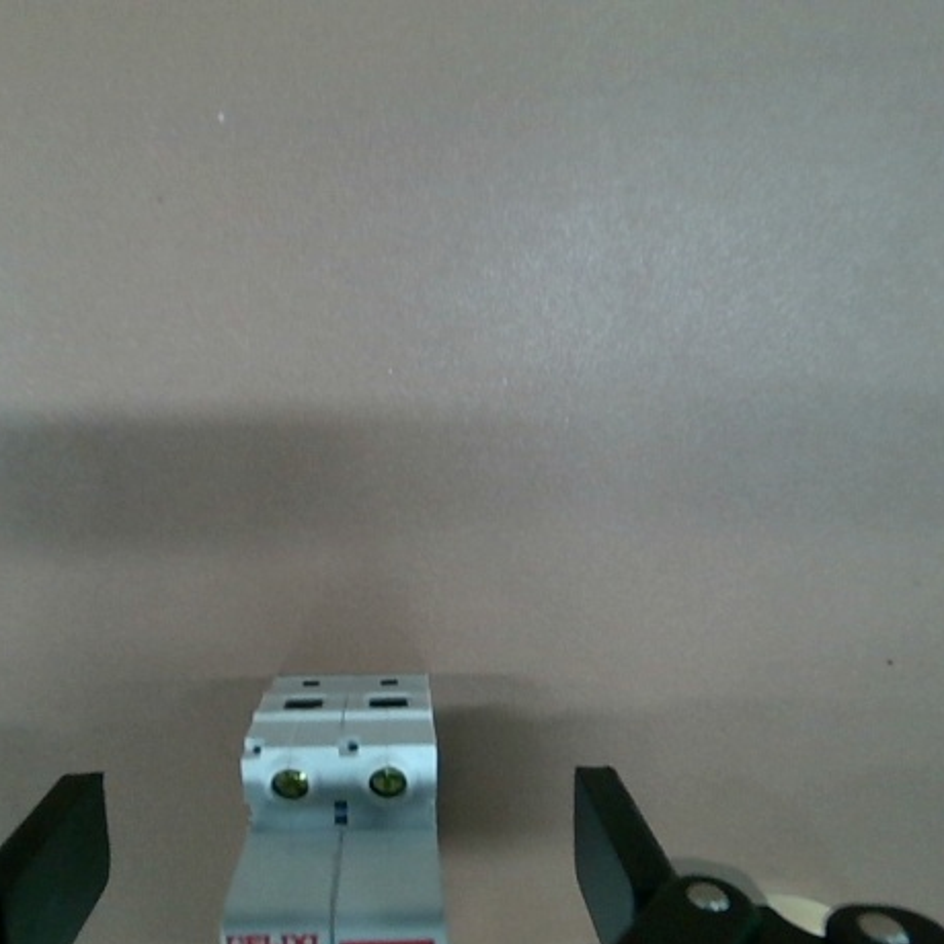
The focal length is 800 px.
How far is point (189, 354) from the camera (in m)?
0.177
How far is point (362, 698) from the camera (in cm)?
17.1
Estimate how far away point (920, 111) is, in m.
0.168
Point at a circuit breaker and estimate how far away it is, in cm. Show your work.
Location: (339, 852)
Edge pixels: (249, 829), (436, 829)
Apparent size = 436 - 249 = 187 px
Physical size ≈ 3.4 cm
Distance from the camera = focal length × physical size / apparent size = 800 × 3.4 / 187 = 14.5 cm
